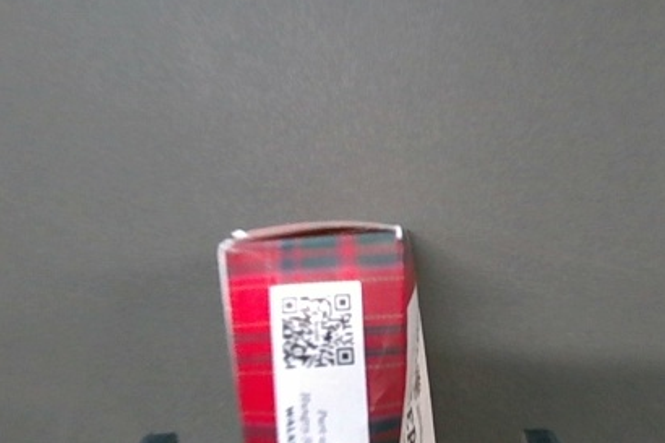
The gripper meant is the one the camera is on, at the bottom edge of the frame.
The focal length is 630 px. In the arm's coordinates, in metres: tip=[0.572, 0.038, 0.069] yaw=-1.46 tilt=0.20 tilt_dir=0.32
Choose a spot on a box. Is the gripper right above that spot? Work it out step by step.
Box: at (339, 408)
Going straight down, the gripper lands at: (345, 438)
Offset right in the picture: about 0.004 m
Offset up in the picture: about 0.016 m
Picture right, in the arm's axes = (cos(yaw), sin(yaw)) = (cos(-1.46), sin(-1.46)) = (0.111, -0.994)
Picture up, in the arm's axes = (-sin(yaw), cos(yaw)) = (0.994, 0.111)
Move = offset right * picture right + offset up * picture up = 0.004 * (0.111, -0.994) + 0.016 * (0.994, 0.111) = (0.016, -0.002) m
Goal = tip + move = (0.572, 0.038) + (0.016, -0.002) = (0.588, 0.036) m
Length of the move = sqrt(0.016^2 + (-0.002)^2) = 0.016 m
Lined up (within 0.02 m)? 0.016 < 0.02, so yes
